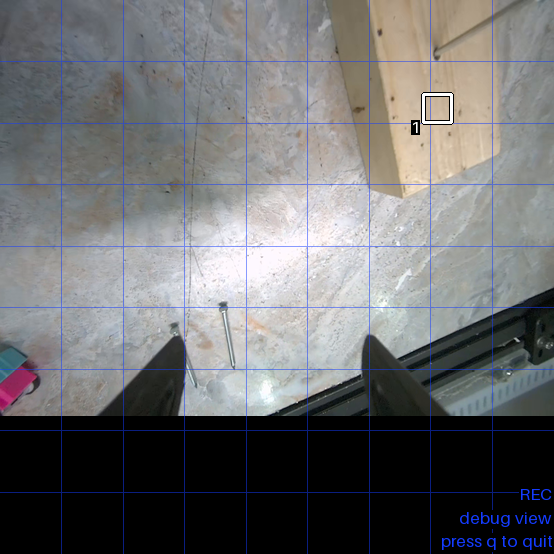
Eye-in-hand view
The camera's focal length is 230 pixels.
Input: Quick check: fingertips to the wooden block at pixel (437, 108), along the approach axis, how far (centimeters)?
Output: 9.0 cm
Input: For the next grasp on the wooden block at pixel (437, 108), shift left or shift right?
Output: right
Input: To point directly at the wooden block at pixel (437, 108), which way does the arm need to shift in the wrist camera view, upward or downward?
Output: up
